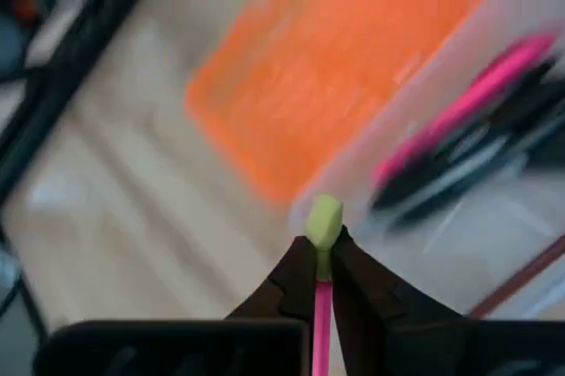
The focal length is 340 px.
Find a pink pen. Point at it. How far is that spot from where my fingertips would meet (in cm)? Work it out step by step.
Where the fingertips would meet: pixel (320, 248), depth: about 10.9 cm
Pink pen: pixel (528, 48), depth: about 19.8 cm
Ahead = object depth - fingertip depth = 19.8 - 10.9 = 8.9 cm
Right of the fingertips: about 13.2 cm
Down from the fingertips: about -10.2 cm
Distance = sqrt(ahead^2 + right^2 + down^2) = sqrt(8.9^2 + 13.2^2 + (-10.2)^2) = 18.9 cm
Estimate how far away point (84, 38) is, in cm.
41.3
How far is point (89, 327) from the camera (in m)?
0.034
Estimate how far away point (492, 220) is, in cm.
19.6
